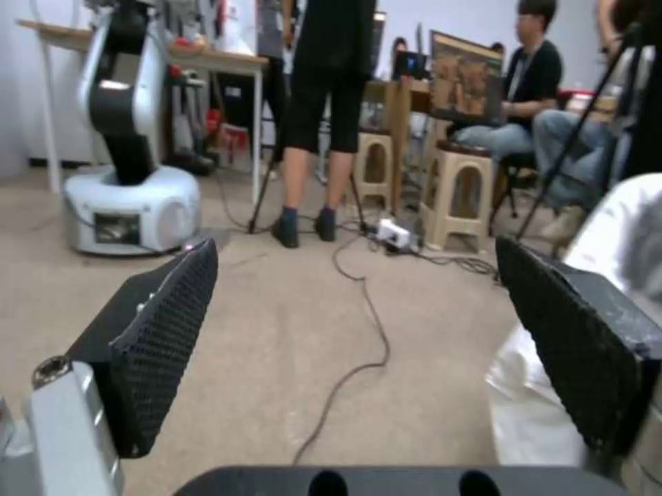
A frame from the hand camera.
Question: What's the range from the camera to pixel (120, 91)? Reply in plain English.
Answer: Maybe 1.30 m.

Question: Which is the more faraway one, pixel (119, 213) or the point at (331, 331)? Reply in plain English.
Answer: I think pixel (119, 213).

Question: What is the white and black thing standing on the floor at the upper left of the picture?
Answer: A robot with a jointed arm

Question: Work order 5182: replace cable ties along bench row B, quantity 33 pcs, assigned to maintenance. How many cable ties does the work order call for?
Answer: 33 pcs

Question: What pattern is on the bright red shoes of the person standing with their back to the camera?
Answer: That person's shoes are dark, not bright red.

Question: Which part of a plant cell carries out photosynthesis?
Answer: The chloroplast

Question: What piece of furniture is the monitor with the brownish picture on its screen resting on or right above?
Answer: A beige plastic stool

